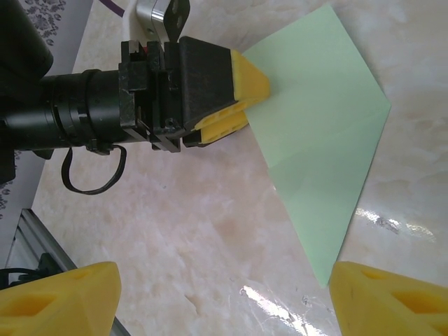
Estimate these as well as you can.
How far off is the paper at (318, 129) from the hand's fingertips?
The paper at (318, 129) is 16.3 cm away.
